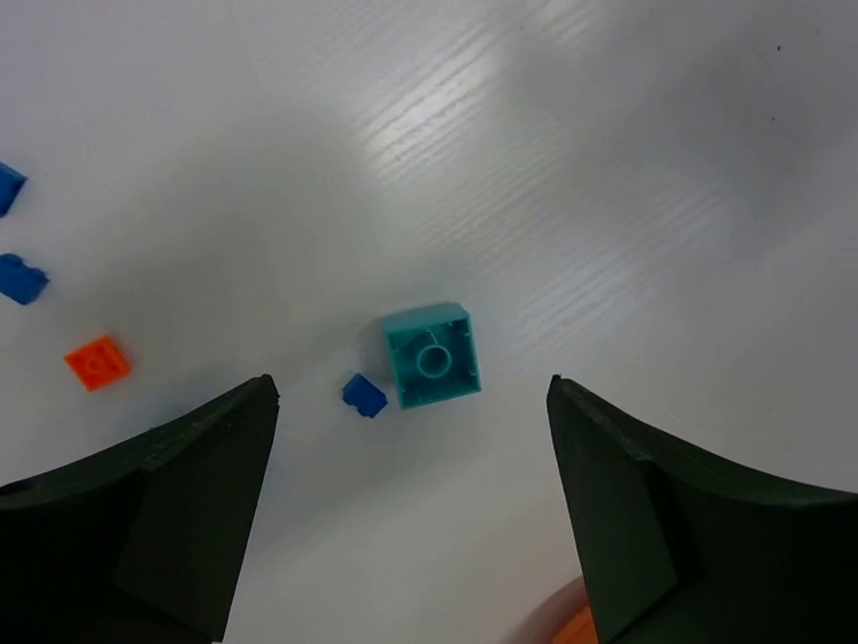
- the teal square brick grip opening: 1.2in
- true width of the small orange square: 0.7in
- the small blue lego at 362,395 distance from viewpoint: 8.3in
